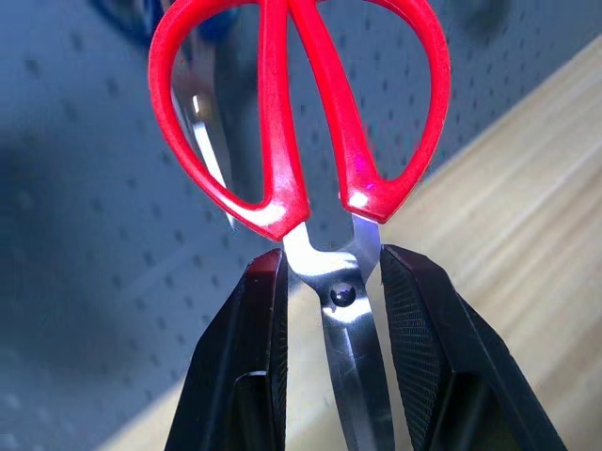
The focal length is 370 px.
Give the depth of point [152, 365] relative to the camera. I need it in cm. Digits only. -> 30.1
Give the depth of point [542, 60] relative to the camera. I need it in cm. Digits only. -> 39.8
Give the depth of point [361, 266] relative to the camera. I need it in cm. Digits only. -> 9.1
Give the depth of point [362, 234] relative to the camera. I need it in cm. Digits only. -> 9.1
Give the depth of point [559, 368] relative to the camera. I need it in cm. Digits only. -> 20.9
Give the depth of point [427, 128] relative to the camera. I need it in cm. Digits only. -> 9.6
